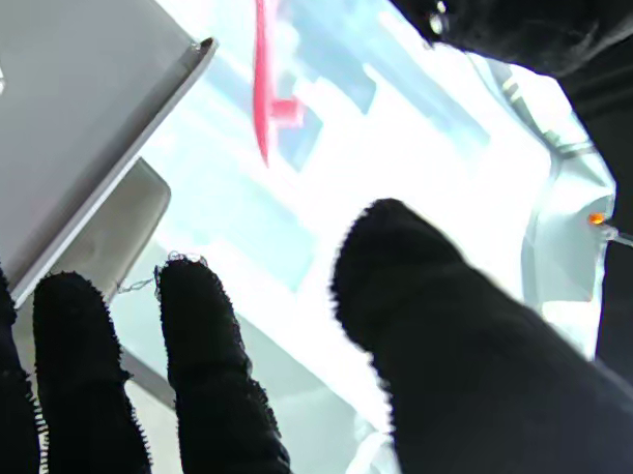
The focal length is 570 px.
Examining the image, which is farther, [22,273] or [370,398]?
[370,398]

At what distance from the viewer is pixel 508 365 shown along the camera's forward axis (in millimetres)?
68

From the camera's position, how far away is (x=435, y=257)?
0.274ft

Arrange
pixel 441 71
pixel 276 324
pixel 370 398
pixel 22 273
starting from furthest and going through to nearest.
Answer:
pixel 441 71 > pixel 370 398 > pixel 276 324 > pixel 22 273

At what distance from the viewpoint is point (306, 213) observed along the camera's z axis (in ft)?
2.325

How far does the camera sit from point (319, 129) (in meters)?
0.772

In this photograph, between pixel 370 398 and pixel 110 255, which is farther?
pixel 370 398

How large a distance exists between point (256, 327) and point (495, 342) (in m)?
0.550

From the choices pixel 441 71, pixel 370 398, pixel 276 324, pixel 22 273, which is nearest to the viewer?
pixel 22 273

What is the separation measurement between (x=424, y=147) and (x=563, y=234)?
0.434 m

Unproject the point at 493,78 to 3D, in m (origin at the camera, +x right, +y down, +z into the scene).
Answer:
(0.312, -0.290, 1.185)

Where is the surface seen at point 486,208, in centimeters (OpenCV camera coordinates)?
(26.6, -4.3, 103.2)

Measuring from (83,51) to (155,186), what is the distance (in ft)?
1.014

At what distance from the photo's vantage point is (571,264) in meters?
1.225

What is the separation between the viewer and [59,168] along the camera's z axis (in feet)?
0.779

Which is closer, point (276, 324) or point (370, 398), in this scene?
point (276, 324)

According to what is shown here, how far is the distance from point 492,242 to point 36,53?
2.893ft

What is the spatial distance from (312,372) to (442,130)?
0.517 meters

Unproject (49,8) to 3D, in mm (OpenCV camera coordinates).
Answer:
(-120, -104, 243)

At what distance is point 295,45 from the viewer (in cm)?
79.3

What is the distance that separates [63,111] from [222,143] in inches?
15.92

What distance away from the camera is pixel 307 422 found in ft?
2.049

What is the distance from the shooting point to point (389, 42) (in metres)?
0.965
